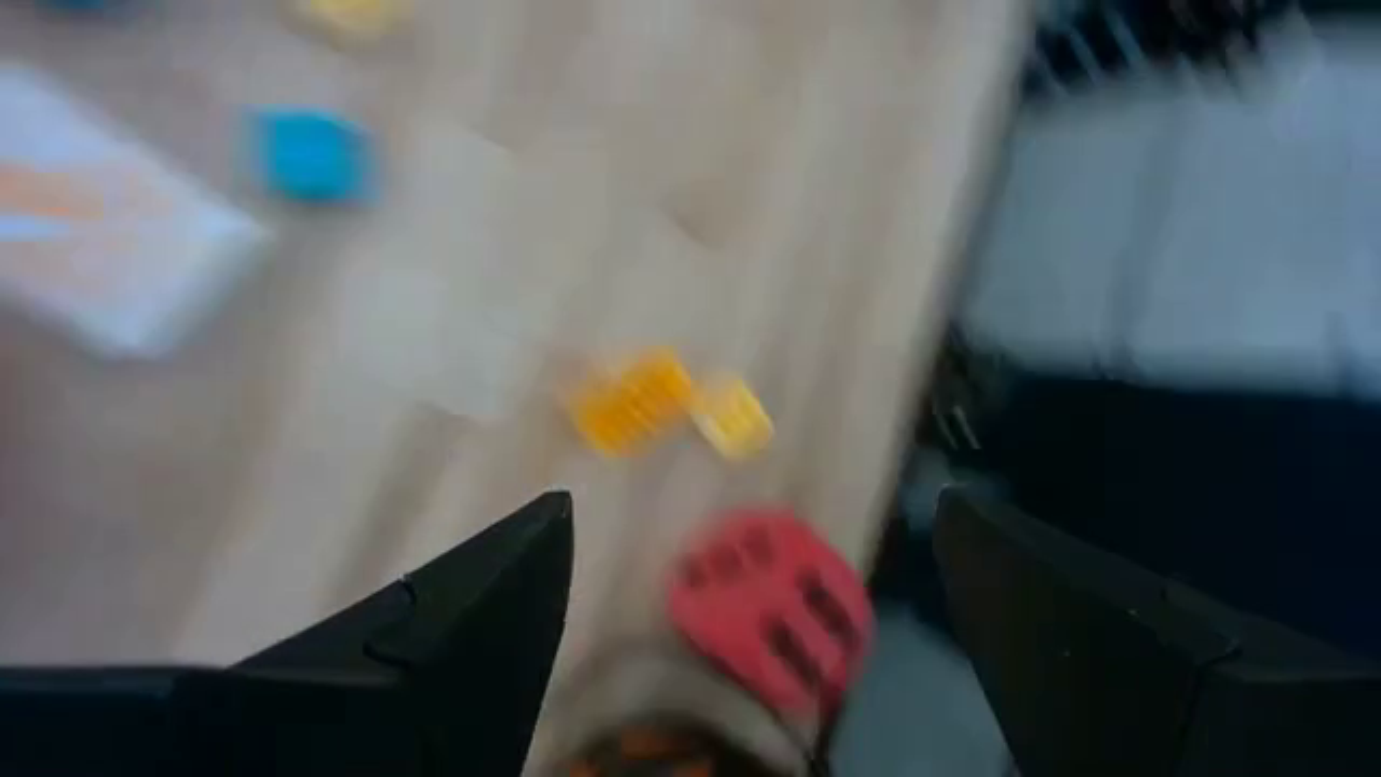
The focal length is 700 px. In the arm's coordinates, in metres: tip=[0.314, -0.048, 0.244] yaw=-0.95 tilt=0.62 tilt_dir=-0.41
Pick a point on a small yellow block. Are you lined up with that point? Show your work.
Small yellow block: at (730, 417)
Spot straight below the gripper: (433, 416)
Error right in the image ≈ 0.155 m
Error up in the image ≈ -0.005 m
Image right, in the arm's axes = (cos(yaw), sin(yaw)) = (cos(-0.95), sin(-0.95)) = (0.582, -0.813)
Image up, in the arm's axes = (-sin(yaw), cos(yaw)) = (0.813, 0.582)
Move = error right · image right + error up · image up = 0.155 · (0.582, -0.813) + (-0.005) · (0.813, 0.582) = (0.086, -0.129) m
Goal = tip + move = (0.314, -0.048) + (0.086, -0.129) = (0.400, -0.177) m
Distance to move = √(0.086² + (-0.129)²) = 0.155 m
Lined up (within 0.02 m)? 0.155 ≥ 0.02, so no
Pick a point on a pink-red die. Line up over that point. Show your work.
Pink-red die: at (769, 594)
Spot straight below the gripper: (433, 416)
Error right in the image ≈ 0.143 m
Error up in the image ≈ -0.090 m
Image right, in the arm's axes = (cos(yaw), sin(yaw)) = (cos(-0.95), sin(-0.95)) = (0.582, -0.813)
Image up, in the arm's axes = (-sin(yaw), cos(yaw)) = (0.813, 0.582)
Move = error right · image right + error up · image up = 0.143 · (0.582, -0.813) + (-0.090) · (0.813, 0.582) = (0.010, -0.169) m
Goal = tip + move = (0.314, -0.048) + (0.010, -0.169) = (0.324, -0.217) m
Distance to move = √(0.010² + (-0.169)²) = 0.169 m
Lined up to begin with (within 0.02 m)? 0.169 ≥ 0.02, so no
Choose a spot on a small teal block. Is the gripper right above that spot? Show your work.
Small teal block: at (313, 143)
Spot straight below the gripper: (433, 416)
Error right in the image ≈ -0.049 m
Error up in the image ≈ 0.114 m
Image right, in the arm's axes = (cos(yaw), sin(yaw)) = (cos(-0.95), sin(-0.95)) = (0.582, -0.813)
Image up, in the arm's axes = (-sin(yaw), cos(yaw)) = (0.813, 0.582)
Move = error right · image right + error up · image up = -0.049 · (0.582, -0.813) + 0.114 · (0.813, 0.582) = (0.064, 0.106) m
Goal = tip + move = (0.314, -0.048) + (0.064, 0.106) = (0.378, 0.058) m
Distance to move = √(0.064² + 0.106²) = 0.124 m
Lined up (within 0.02 m)? 0.124 ≥ 0.02, so no
